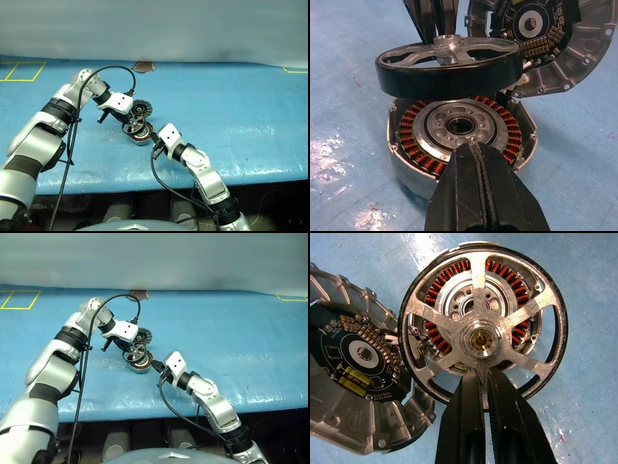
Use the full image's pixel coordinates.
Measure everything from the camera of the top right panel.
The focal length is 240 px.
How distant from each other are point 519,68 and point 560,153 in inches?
4.07

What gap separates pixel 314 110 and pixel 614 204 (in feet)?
0.771

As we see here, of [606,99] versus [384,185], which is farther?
[606,99]

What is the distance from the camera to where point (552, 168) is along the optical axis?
6.85 inches

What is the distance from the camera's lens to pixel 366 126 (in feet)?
0.617

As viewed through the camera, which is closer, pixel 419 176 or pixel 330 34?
pixel 419 176

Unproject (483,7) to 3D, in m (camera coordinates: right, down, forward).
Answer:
(0.013, -0.075, 0.168)

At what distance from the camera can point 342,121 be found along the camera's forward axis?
18.9cm

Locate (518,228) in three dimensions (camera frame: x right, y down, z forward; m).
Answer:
(0.013, 0.028, 0.059)

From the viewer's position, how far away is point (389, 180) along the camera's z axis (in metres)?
0.154

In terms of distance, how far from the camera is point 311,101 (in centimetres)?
20.3

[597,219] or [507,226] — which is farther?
[597,219]

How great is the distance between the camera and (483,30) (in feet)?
0.575

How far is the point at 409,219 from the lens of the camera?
13.7 cm

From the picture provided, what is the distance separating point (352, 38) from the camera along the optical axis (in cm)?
29.6

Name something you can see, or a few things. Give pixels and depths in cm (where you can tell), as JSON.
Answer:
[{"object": "copper-wound motor housing", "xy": [460, 136], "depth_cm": 15.0}, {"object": "dark grey spoked rotor", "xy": [449, 64]}]

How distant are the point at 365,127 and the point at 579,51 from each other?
0.517 feet

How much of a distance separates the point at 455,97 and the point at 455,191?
0.152 ft
